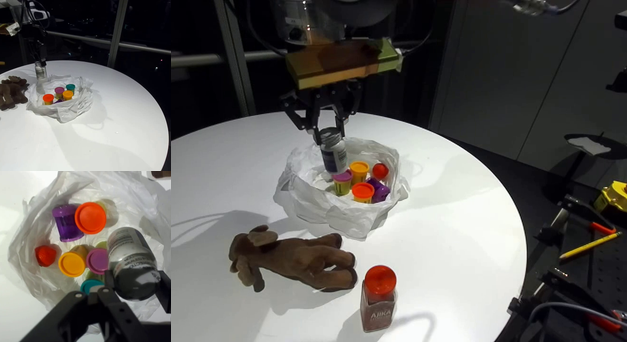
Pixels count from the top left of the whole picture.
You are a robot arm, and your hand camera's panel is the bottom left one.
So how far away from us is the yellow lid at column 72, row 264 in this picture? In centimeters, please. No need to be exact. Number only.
34
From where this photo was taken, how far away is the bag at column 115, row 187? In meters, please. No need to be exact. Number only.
0.25
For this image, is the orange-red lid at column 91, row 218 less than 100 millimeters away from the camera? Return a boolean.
false
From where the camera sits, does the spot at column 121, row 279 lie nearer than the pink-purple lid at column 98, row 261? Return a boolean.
true
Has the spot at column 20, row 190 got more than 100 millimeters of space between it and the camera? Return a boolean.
true
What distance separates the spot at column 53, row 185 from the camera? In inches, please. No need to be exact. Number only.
11
